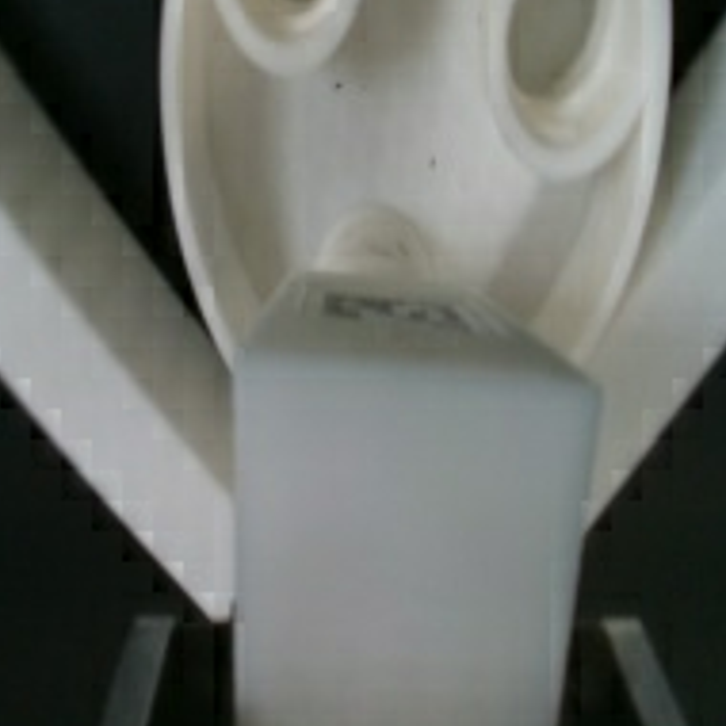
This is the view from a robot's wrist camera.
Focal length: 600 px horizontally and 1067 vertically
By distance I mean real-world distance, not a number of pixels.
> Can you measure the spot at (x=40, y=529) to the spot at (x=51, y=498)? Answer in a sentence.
The direct distance between the spot at (x=40, y=529) and the spot at (x=51, y=498) works out to 0.8 centimetres.
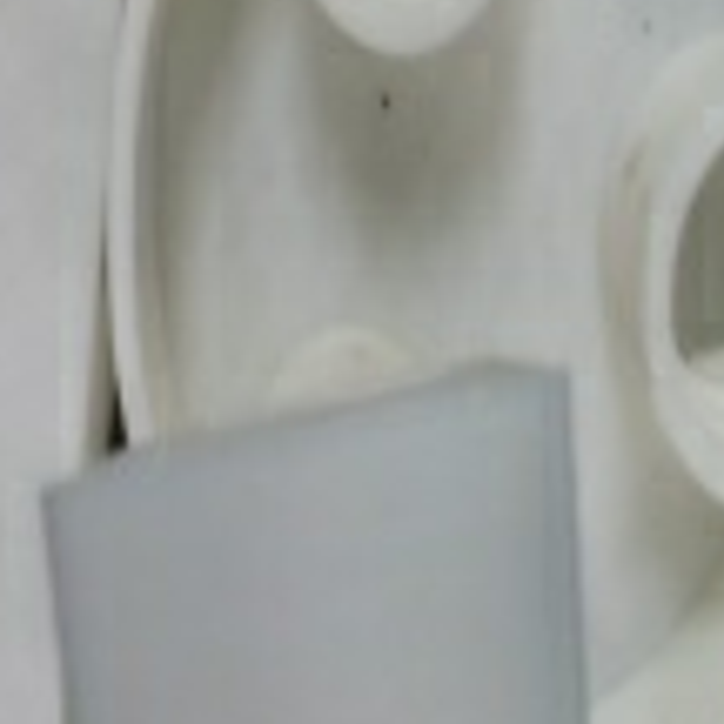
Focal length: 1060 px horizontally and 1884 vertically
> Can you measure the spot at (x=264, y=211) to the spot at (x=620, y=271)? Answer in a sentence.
The direct distance between the spot at (x=264, y=211) and the spot at (x=620, y=271) works out to 5.0 centimetres.
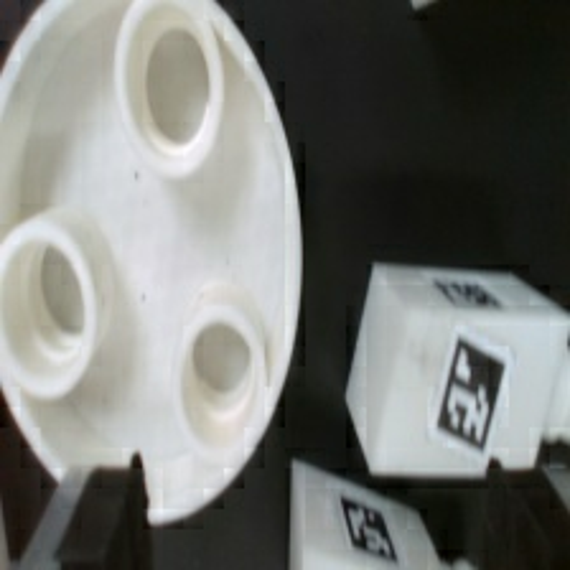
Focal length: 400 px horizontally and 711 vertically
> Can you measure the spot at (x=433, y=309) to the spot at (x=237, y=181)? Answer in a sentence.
The direct distance between the spot at (x=433, y=309) and the spot at (x=237, y=181) works out to 7.6 centimetres.
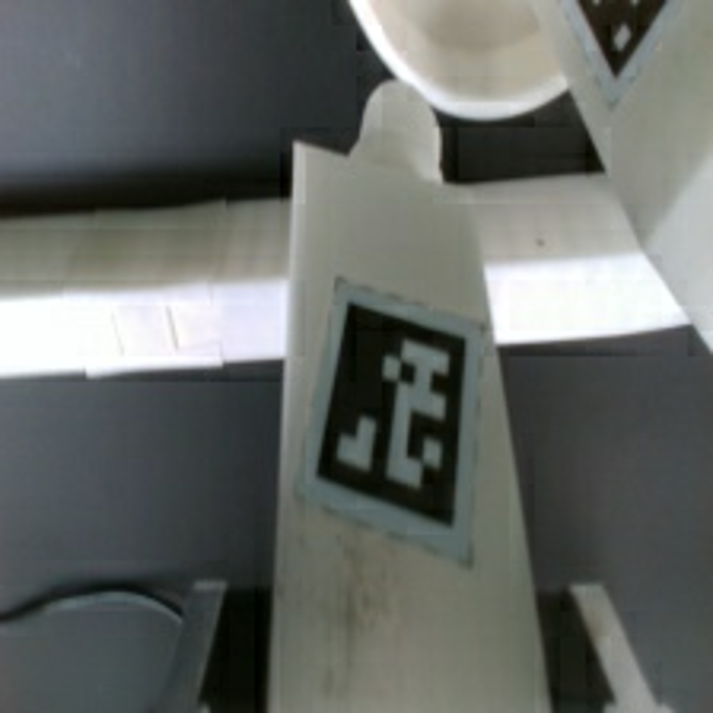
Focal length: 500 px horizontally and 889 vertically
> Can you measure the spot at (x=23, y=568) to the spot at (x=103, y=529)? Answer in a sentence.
The direct distance between the spot at (x=23, y=568) and the spot at (x=103, y=529) works out to 5.5 centimetres.
